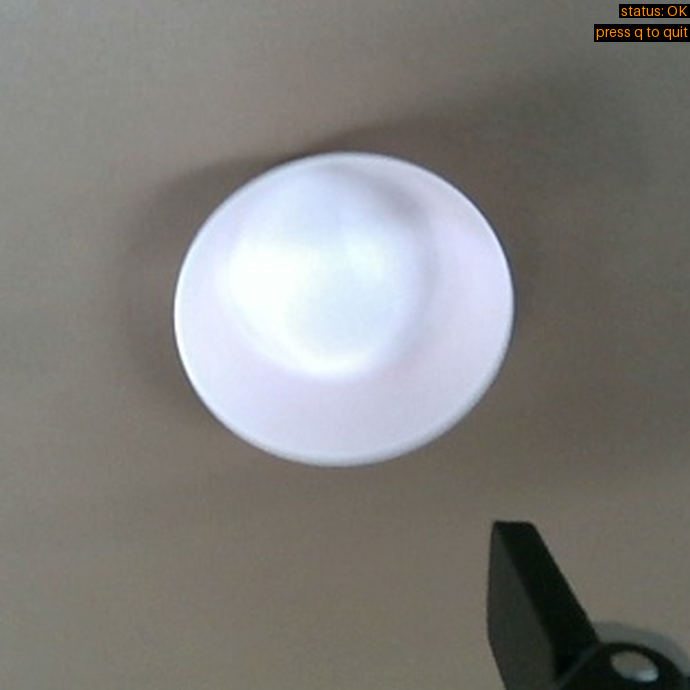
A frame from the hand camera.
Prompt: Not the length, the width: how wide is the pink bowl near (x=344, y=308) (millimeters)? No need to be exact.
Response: About 121 mm, judging by the image.

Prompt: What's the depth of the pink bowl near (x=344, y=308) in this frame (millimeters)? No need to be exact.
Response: I'd estimate 338 mm.

